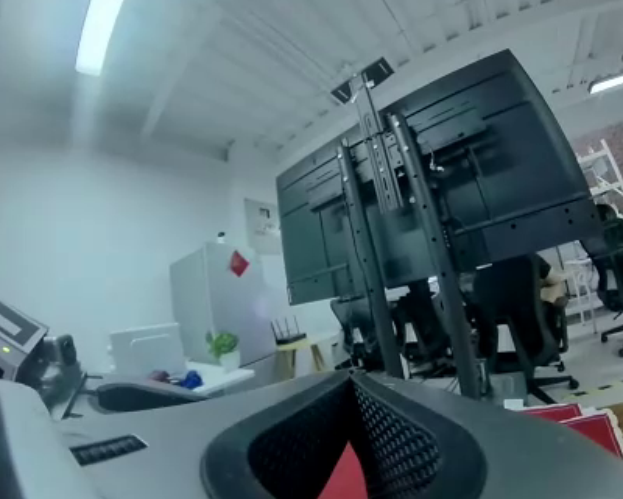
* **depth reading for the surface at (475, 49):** 1.63 m.
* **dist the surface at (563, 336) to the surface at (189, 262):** 2.92 m.
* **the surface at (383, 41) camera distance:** 1.88 m.
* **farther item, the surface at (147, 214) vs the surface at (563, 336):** The surface at (147, 214).
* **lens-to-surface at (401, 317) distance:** 2.18 m.
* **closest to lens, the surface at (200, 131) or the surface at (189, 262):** The surface at (189, 262).
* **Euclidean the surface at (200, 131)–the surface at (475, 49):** 3.31 m.
